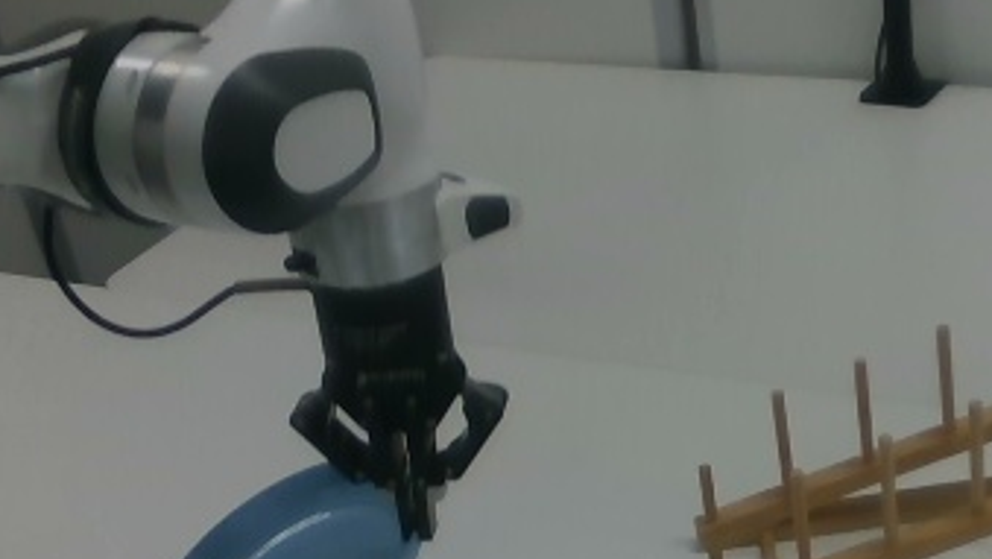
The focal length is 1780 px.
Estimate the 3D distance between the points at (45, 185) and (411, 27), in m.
0.203
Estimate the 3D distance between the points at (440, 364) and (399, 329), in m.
0.043
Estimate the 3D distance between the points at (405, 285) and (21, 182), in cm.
20.8
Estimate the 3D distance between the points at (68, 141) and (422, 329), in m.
0.214
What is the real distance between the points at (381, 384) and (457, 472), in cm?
7.0
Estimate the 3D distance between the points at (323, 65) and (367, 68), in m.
0.040
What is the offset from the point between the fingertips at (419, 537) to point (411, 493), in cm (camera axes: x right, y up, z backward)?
-0.4, 2.7, 1.0
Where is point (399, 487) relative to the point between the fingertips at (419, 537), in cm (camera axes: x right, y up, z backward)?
-0.8, 3.1, 2.9
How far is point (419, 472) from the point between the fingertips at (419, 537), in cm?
5.4
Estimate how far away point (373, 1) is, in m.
0.901
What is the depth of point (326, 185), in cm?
87.3
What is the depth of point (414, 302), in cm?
98.1
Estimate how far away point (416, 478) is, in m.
1.051
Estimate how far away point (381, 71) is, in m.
0.913
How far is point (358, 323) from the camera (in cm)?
97.9
